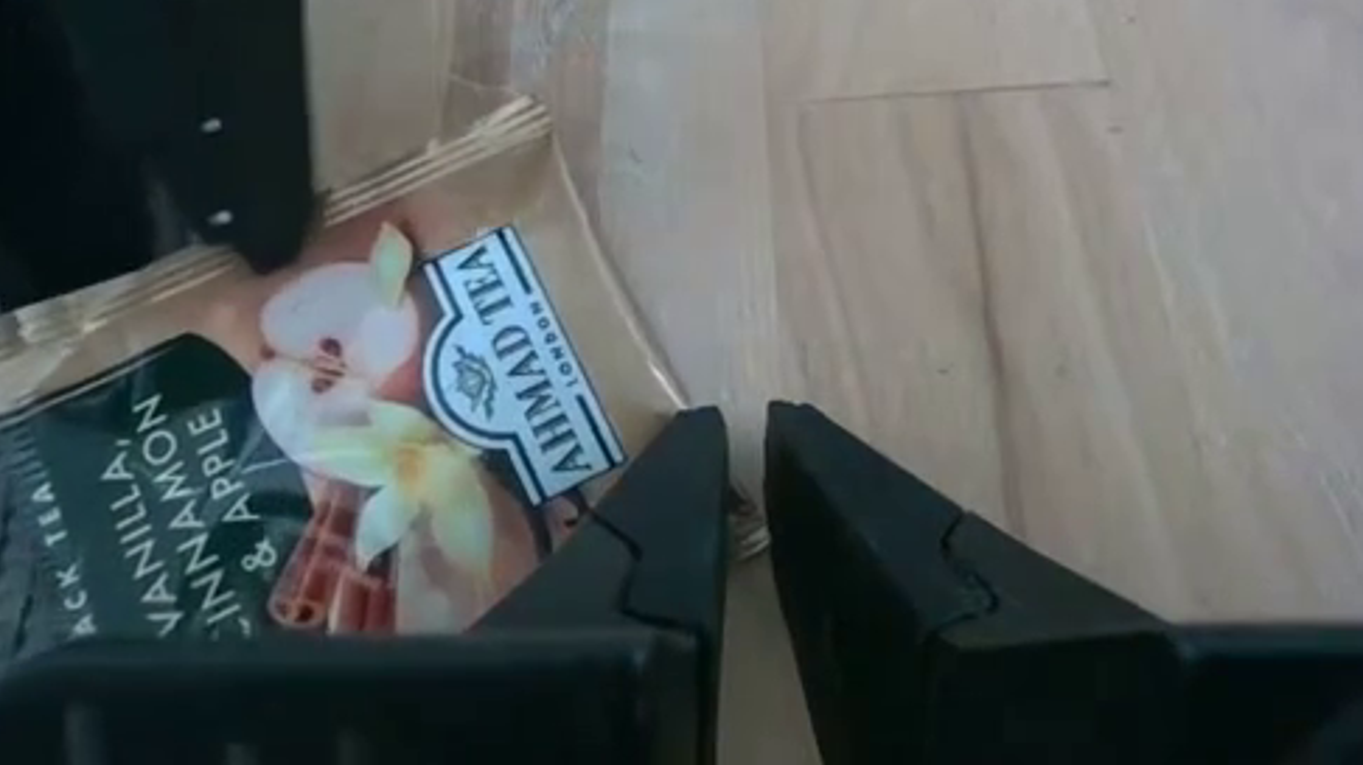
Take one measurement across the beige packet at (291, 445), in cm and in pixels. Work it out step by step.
Real size ≈ 8.2 cm
Edge pixels: (45, 548), (630, 304)
Apparent size = sqrt((630 - 45)^2 + (548 - 304)^2) = 634 px
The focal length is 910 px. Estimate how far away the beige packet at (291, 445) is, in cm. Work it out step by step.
Depth = focal length * real size / apparent size = 910 * 8.2 / 634 = 11.8 cm
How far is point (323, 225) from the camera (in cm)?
12.6
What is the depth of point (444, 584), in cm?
11.3
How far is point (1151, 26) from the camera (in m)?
0.128
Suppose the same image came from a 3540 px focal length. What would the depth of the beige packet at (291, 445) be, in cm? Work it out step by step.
Depth = focal length * real size / apparent size = 3540 * 8.2 / 634 = 45.8 cm
